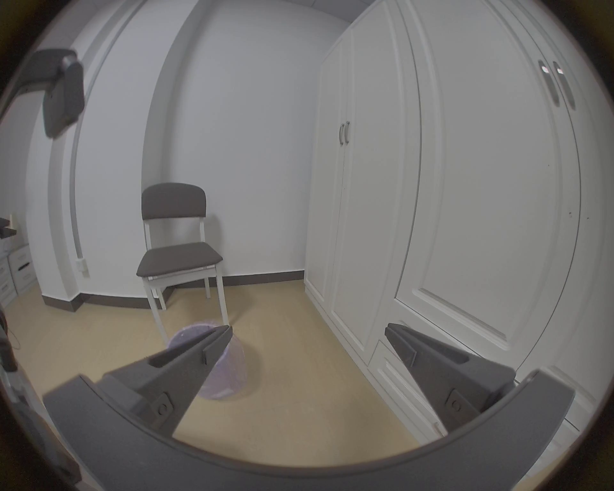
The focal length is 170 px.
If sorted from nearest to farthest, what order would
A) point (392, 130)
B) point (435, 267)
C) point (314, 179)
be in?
point (435, 267) → point (392, 130) → point (314, 179)

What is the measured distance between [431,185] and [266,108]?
1.244m

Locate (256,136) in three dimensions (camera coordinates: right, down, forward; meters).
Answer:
(-0.359, -0.790, 1.038)

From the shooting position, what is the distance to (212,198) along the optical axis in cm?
105.5

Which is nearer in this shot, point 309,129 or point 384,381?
point 384,381

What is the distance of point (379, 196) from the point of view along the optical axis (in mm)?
525

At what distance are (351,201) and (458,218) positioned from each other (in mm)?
437

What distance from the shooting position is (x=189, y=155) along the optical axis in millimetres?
907

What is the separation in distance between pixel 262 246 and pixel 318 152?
0.802 metres

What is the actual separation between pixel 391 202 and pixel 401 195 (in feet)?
0.146

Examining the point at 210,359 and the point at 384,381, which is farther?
the point at 384,381

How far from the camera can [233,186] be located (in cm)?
108.6

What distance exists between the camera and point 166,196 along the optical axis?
2.417ft

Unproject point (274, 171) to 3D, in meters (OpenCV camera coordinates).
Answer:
(-0.239, -0.556, 1.160)

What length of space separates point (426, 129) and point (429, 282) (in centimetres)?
40.6

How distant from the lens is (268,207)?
122.3cm

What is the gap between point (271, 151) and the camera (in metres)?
1.107

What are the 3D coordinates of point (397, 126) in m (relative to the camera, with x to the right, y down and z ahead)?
(0.287, -0.375, 0.407)

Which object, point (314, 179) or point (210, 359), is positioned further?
point (314, 179)

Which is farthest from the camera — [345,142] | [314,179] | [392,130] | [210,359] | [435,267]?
[314,179]

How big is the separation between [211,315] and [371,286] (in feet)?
3.085

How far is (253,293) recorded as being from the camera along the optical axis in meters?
1.216

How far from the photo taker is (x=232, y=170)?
1050 mm
